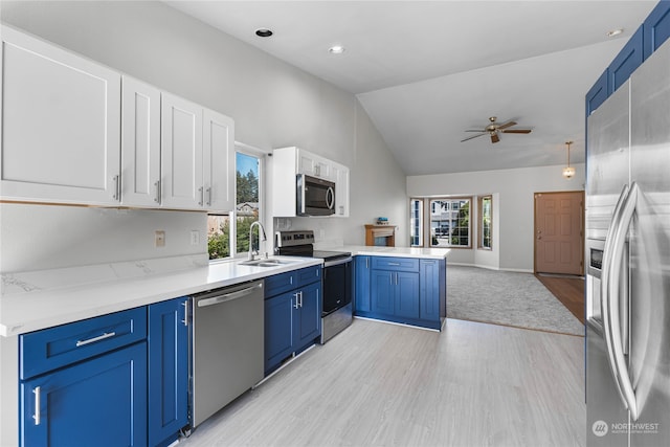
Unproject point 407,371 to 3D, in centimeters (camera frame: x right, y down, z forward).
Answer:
(61, 123, 262)

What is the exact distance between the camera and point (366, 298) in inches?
156

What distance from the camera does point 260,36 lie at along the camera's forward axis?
3.04 meters

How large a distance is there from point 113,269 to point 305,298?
4.85 ft

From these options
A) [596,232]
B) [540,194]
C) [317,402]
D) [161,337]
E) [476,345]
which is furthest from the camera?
[540,194]

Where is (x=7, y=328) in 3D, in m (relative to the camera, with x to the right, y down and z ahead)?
(-1.12, 0.36, 1.08)

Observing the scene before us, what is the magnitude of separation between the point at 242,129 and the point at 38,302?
2133 mm

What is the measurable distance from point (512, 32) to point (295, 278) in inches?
131

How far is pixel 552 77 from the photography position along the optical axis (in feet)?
15.2

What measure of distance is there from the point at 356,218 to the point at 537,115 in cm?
370

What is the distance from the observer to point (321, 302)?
3135 millimetres

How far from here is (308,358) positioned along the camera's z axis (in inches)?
112

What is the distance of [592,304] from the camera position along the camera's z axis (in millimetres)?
1367

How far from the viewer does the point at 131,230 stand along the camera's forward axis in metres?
2.10

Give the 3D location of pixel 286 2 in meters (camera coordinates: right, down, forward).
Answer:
(-0.40, -1.82, 2.58)

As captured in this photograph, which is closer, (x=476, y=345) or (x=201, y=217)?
(x=201, y=217)

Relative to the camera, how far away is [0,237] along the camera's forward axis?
5.03 feet

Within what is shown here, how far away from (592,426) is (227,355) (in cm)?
186

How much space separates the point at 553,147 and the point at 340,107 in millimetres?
4803

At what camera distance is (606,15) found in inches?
119

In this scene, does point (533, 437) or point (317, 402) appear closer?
point (533, 437)

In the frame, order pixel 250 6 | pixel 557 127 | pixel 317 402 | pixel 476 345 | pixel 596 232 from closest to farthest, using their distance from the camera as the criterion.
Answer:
pixel 596 232, pixel 317 402, pixel 250 6, pixel 476 345, pixel 557 127
